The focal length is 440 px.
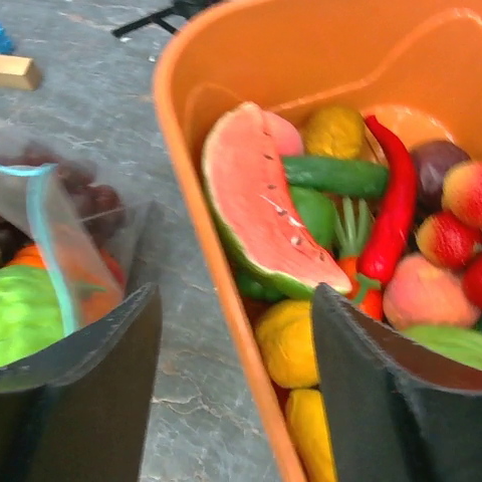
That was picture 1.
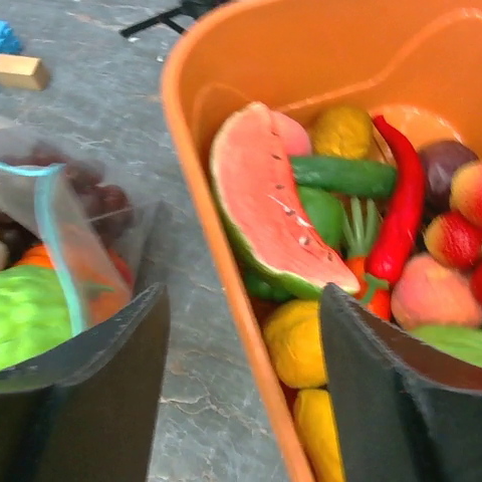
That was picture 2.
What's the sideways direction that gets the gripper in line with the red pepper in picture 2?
Right

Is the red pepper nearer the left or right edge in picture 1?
Right

